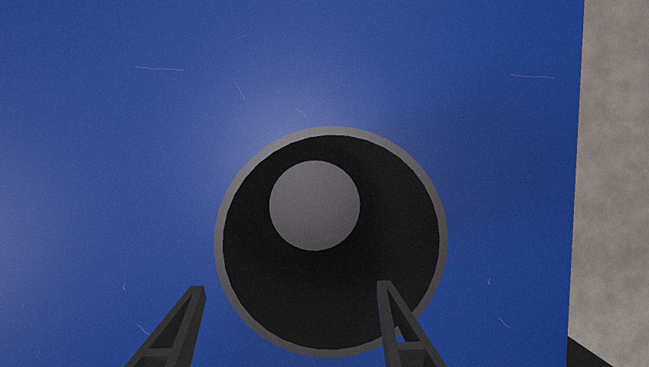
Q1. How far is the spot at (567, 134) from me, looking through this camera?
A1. about 0.286 m

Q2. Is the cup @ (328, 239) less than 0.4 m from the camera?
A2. yes

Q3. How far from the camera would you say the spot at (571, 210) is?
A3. about 0.290 m

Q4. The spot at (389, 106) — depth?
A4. about 0.277 m

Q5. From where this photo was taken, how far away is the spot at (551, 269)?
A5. about 0.292 m

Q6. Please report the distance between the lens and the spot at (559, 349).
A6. about 0.297 m

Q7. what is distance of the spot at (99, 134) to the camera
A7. about 0.265 m

